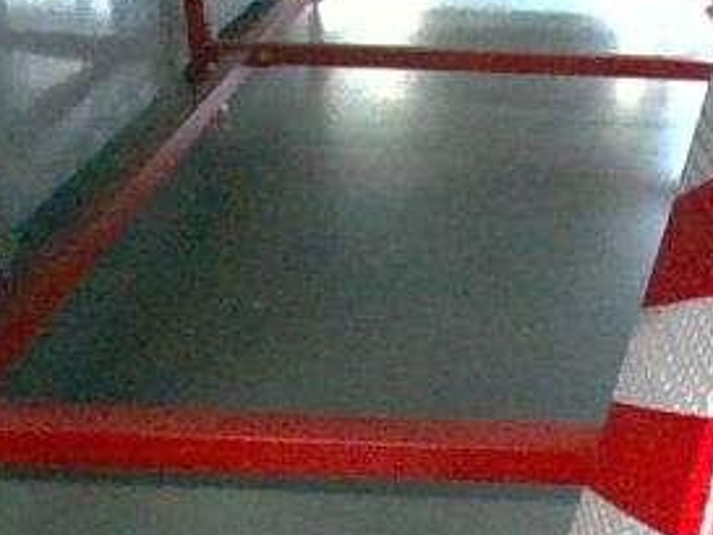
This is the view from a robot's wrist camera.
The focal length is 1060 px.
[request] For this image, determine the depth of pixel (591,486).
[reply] about 0.622 m
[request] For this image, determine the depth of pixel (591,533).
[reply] about 0.615 m
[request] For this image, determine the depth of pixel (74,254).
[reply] about 1.244 m
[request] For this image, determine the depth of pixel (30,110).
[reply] about 1.477 m
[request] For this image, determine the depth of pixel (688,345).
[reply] about 0.501 m
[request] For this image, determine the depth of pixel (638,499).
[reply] about 0.548 m
